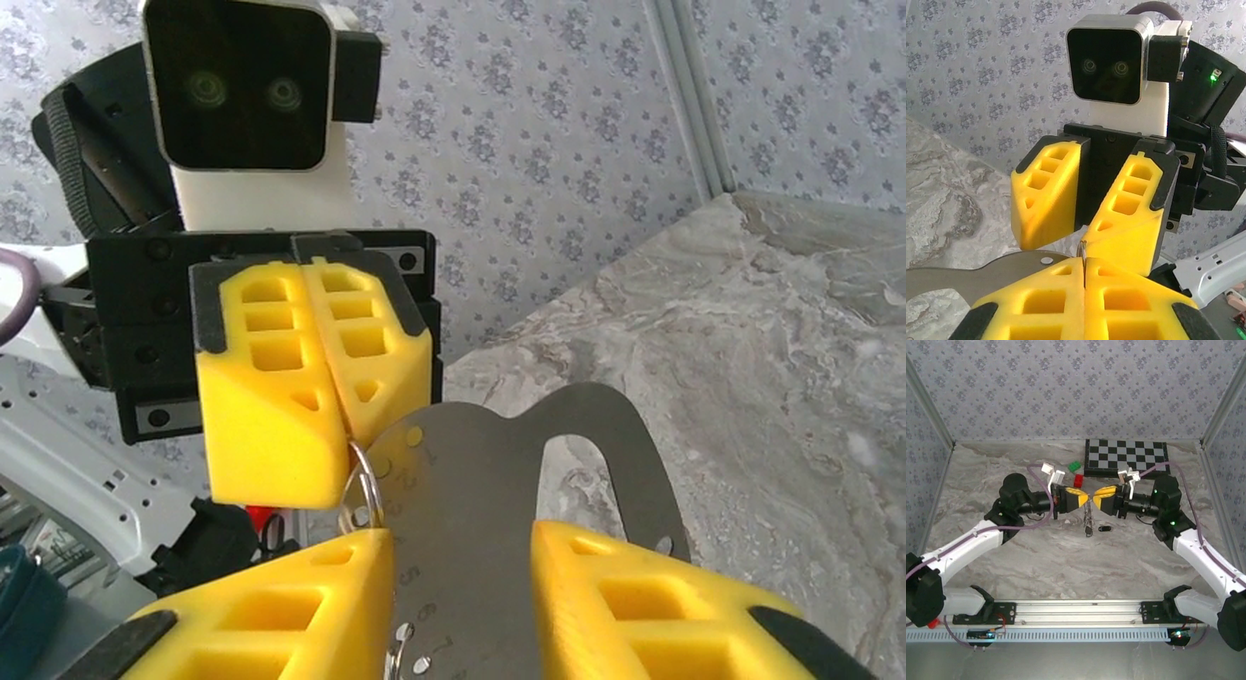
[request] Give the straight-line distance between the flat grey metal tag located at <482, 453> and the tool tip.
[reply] Approximately 2.6 cm.
